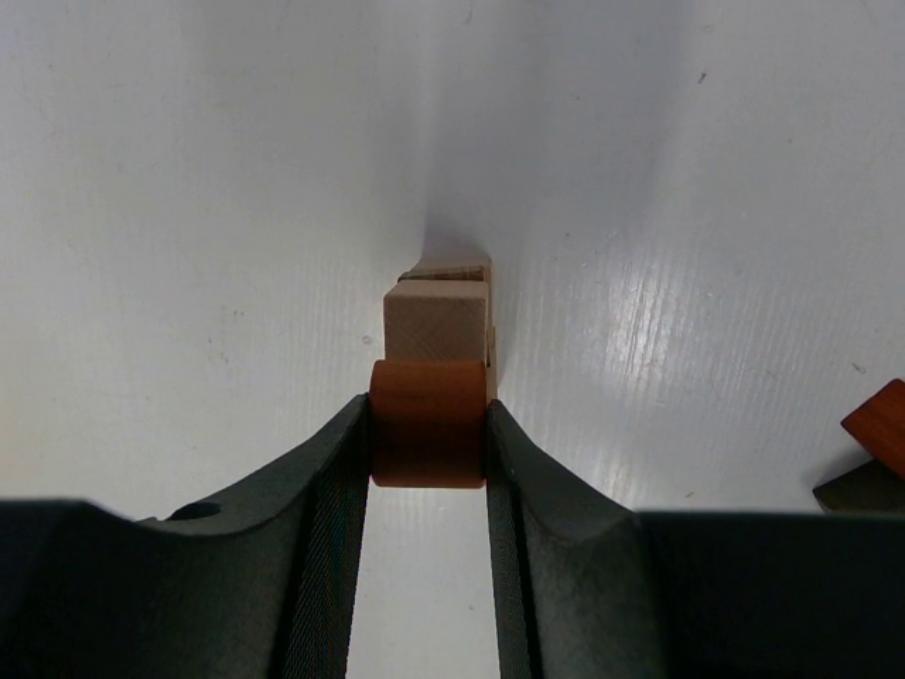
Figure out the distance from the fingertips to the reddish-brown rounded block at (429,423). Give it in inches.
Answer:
0.3 in
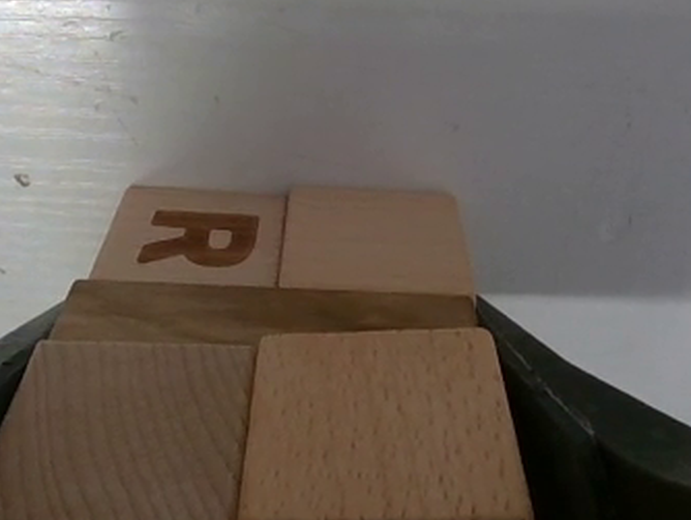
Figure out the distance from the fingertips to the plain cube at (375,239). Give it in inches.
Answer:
1.1 in
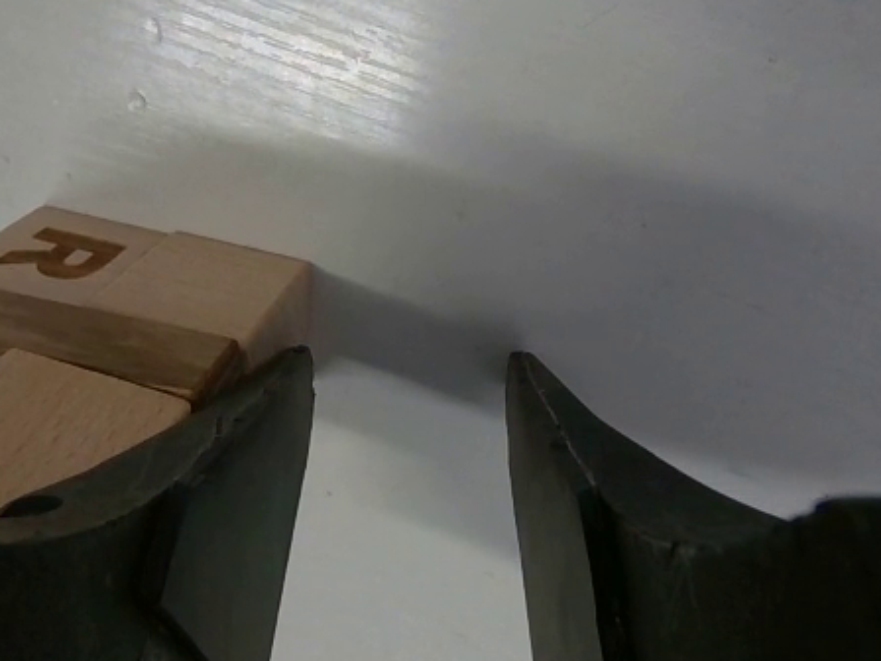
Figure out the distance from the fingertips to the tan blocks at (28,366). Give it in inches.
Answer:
2.6 in
